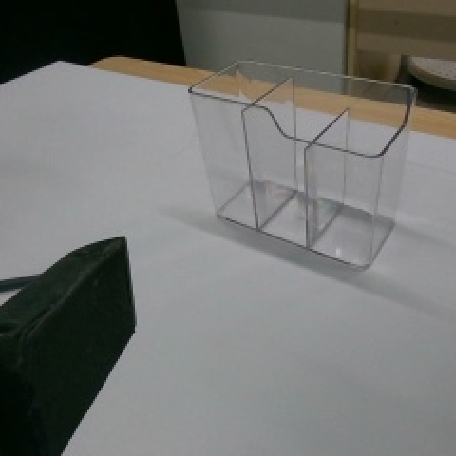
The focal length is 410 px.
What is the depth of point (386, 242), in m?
0.285
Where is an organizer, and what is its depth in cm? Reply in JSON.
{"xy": [341, 130], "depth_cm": 26.7}
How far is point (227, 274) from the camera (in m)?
0.272
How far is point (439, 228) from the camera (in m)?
0.292
